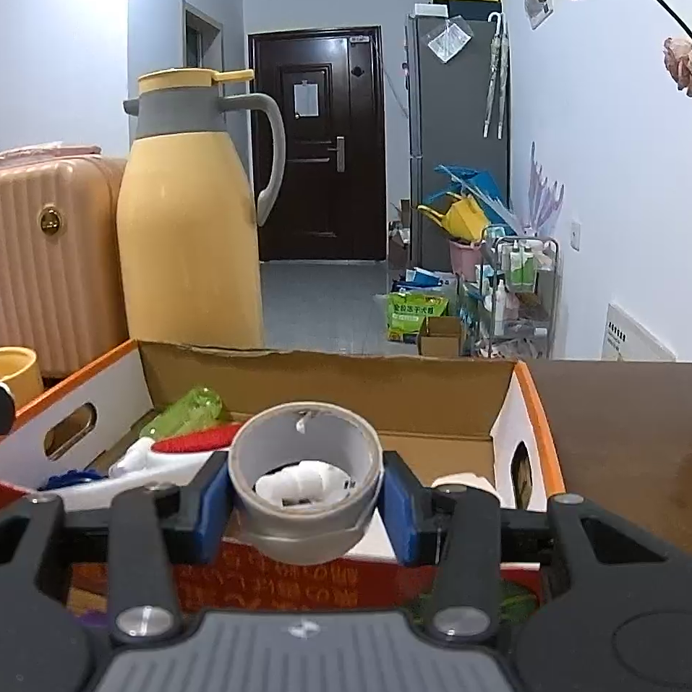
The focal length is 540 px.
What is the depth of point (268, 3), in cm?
407.7
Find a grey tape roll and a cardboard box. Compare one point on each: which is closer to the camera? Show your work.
Grey tape roll: pixel (302, 534), depth: about 11.8 cm
Cardboard box: pixel (439, 338), depth: about 212.6 cm
Comparison: 11.8 < 212.6
Closer to the camera: grey tape roll
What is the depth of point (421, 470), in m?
0.38
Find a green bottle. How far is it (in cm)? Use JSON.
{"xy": [197, 410], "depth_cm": 42.1}
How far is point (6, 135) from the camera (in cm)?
261.5
